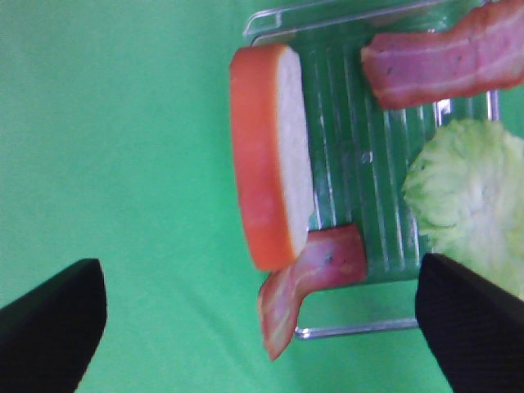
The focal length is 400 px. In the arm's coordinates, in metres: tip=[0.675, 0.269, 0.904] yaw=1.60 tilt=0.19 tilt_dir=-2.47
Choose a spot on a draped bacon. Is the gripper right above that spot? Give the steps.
Draped bacon: pixel (316, 266)
Going straight down, the gripper lands at: (283, 171)
Offset right in the picture ≈ 0.026 m
Offset up in the picture ≈ -0.067 m
Picture right, in the arm's axes = (cos(yaw), sin(yaw)) = (cos(1.60), sin(1.60)) = (-0.029, 1.000)
Picture up, in the arm's axes = (-sin(yaw), cos(yaw)) = (-1.000, -0.029)
Move = offset right × picture right + offset up × picture up = 0.026 × (-0.029, 1.000) + (-0.067) × (-1.000, -0.029) = (0.066, 0.028) m
New position = tip + move = (0.675, 0.269) + (0.066, 0.028) = (0.741, 0.297) m
Distance to move = √(0.066² + 0.028²) = 0.072 m
Lined up (within 0.02 m)? 0.072 ≥ 0.02, so no
